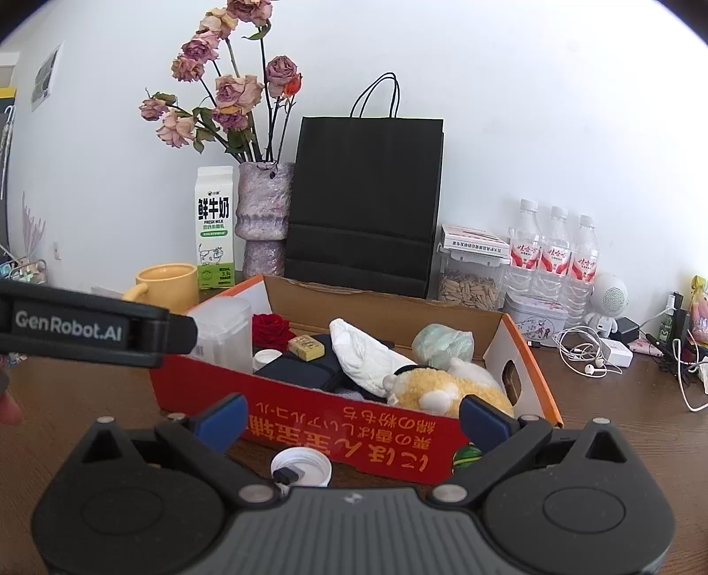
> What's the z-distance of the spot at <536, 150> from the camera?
about 48 centimetres
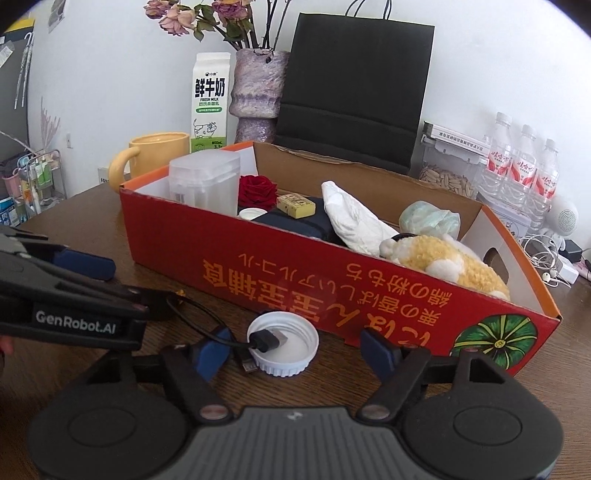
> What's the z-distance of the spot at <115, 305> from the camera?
about 9 centimetres
